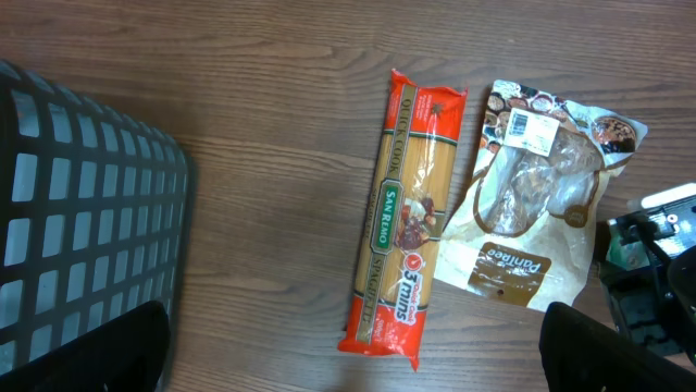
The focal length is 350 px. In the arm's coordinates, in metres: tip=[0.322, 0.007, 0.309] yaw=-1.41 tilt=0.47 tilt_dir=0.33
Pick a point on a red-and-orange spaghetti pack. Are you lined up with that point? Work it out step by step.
Red-and-orange spaghetti pack: at (405, 221)
Spot straight below the gripper: (371, 229)
Gap right in the image ≈ 0.035 m
Gap up in the image ≈ 0.010 m
Image right, in the arm's axes = (cos(yaw), sin(yaw)) = (cos(-1.41), sin(-1.41)) = (0.160, -0.987)
Image up, in the arm's axes = (-sin(yaw), cos(yaw)) = (0.987, 0.160)
Move = gap right * image right + gap up * image up = 0.035 * (0.160, -0.987) + 0.010 * (0.987, 0.160) = (0.015, -0.033) m
New position = tip + move = (0.322, 0.007) + (0.015, -0.033) = (0.337, -0.026) m
Distance to move = sqrt(0.015^2 + (-0.033)^2) = 0.036 m
Lined up (within 0.02 m)? 0.036 >= 0.02, so no
